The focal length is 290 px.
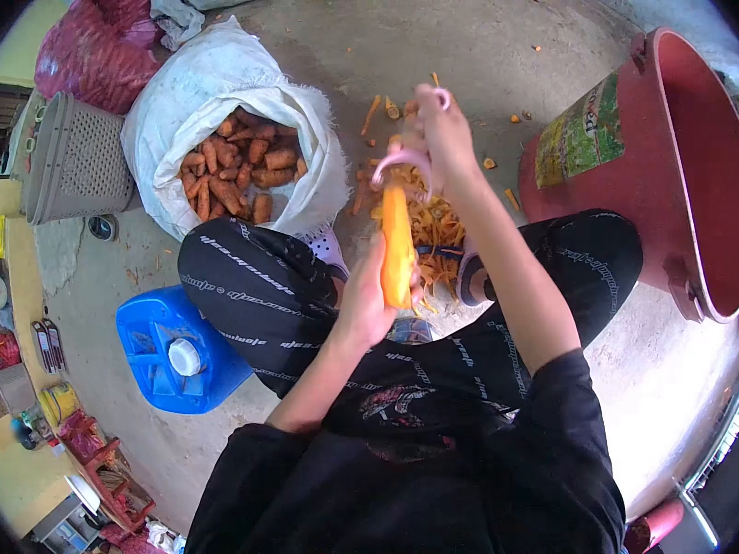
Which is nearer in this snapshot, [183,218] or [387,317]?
[387,317]

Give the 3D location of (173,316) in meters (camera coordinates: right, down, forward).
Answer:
(-0.358, 0.072, 0.427)

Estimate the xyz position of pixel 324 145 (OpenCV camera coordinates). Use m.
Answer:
(-0.096, -0.280, 0.557)

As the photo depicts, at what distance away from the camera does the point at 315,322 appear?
35.6cm

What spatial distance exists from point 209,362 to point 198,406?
10.0 cm

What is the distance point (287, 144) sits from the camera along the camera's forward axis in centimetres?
64.9

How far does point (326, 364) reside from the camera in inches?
11.85

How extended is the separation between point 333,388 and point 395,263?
16.6 centimetres

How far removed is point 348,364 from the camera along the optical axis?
1.049ft

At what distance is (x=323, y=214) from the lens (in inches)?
24.73

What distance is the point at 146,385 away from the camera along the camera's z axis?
473 millimetres

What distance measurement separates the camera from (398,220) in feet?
0.95

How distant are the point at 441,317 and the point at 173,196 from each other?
753 mm

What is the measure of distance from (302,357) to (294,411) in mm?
69

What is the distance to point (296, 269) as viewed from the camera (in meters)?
0.39

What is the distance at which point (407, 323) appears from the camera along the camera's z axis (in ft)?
2.29

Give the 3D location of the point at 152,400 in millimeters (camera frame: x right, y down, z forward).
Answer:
(-502, 285, 468)

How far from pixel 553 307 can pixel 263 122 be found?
0.72 m

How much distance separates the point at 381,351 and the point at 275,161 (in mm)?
523
